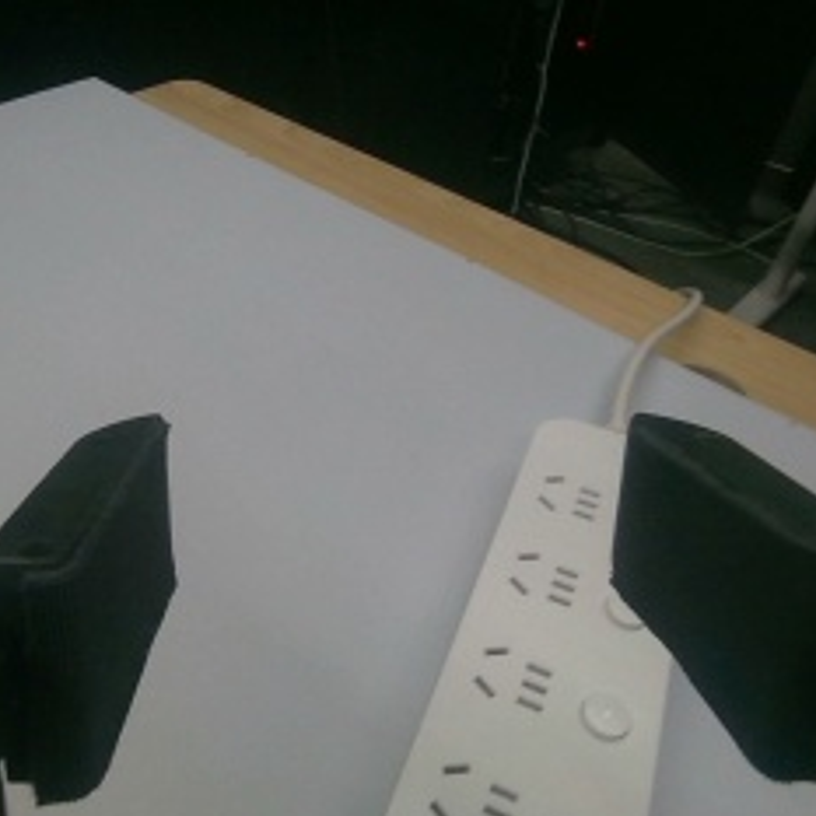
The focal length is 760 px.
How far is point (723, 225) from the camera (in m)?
1.795
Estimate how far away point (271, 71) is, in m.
1.020
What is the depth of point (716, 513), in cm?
8.1
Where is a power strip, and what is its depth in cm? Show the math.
Location: (530, 761)
Opposite edges: (464, 622), (663, 699)
Apparent span = √((663 - 464)² + (699 - 622)²) = 213 px
True span ≈ 6.4 cm
Depth = focal length × true span / apparent span = 760 × 6.4 / 213 = 22.8 cm
